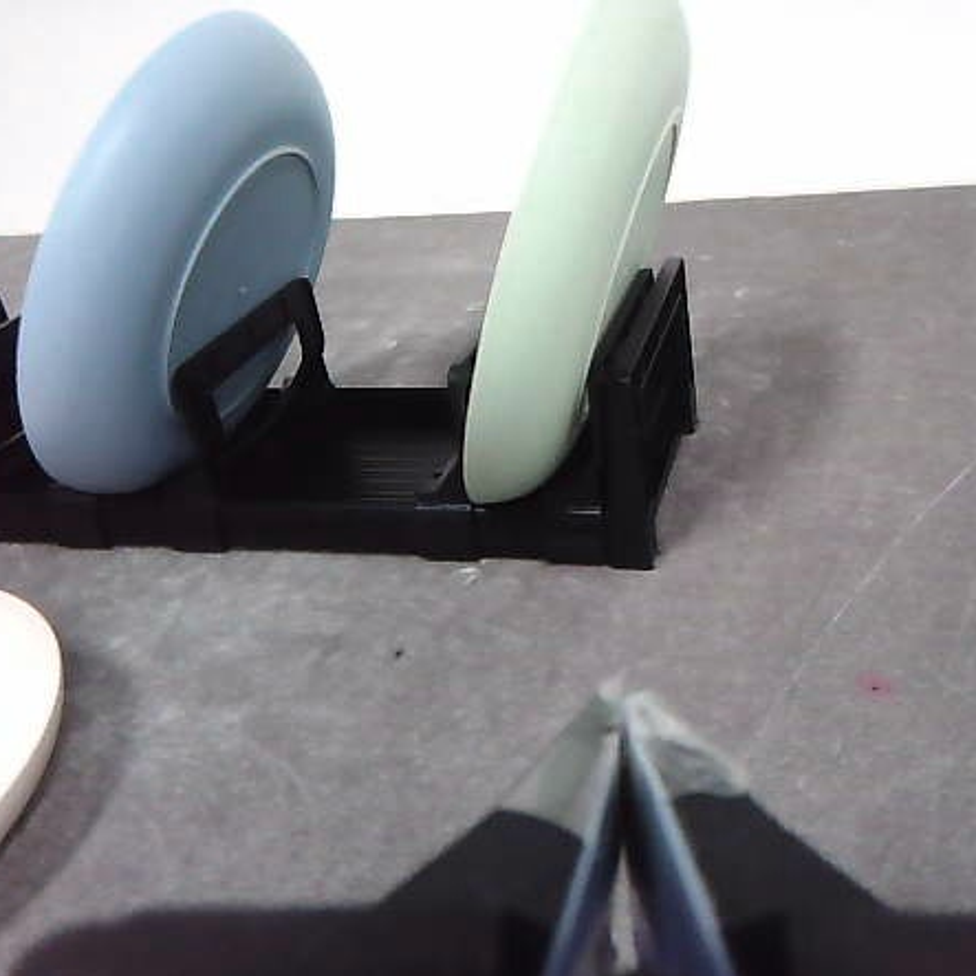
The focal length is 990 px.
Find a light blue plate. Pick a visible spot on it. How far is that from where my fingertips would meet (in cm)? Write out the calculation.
Where the fingertips would meet: pixel (624, 717), depth ≈ 13.4 cm
Light blue plate: pixel (194, 208), depth ≈ 33.6 cm
Ahead = object depth − fingertip depth = 33.6 − 13.4 = 20.2 cm
Right of the fingertips ≈ -14.5 cm
Down from the fingertips ≈ -13.3 cm
Total distance = √(ahead² + right² + down²) = √(20.2² + (-14.5)² + (-13.3)²) = 28.2 cm
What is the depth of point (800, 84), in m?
0.703
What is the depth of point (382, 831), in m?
0.278
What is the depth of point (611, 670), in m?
0.324
